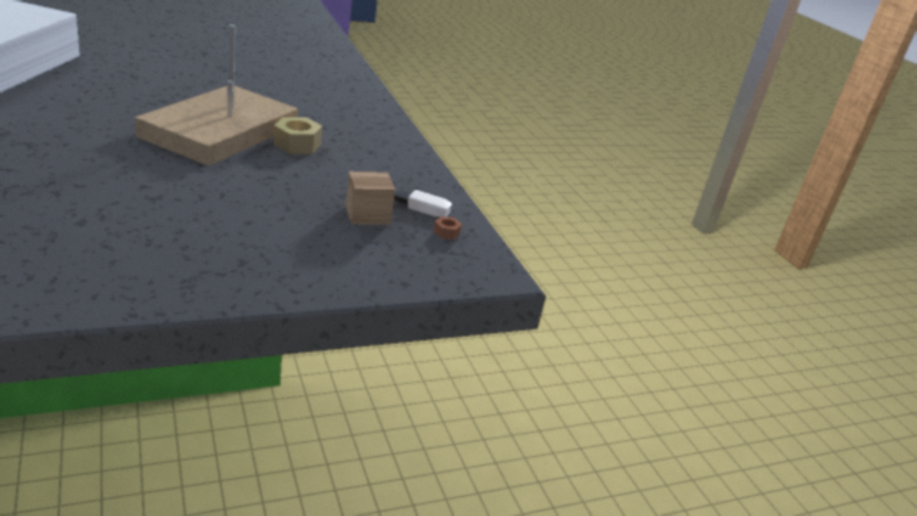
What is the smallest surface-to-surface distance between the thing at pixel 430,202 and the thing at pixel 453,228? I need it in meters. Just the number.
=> 0.012
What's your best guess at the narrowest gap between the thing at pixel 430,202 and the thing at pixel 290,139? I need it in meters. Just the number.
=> 0.088
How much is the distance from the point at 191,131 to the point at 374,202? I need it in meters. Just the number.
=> 0.159
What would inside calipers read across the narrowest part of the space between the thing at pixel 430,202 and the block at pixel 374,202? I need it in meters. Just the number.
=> 0.009
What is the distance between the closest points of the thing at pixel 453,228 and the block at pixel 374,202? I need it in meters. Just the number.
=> 0.030
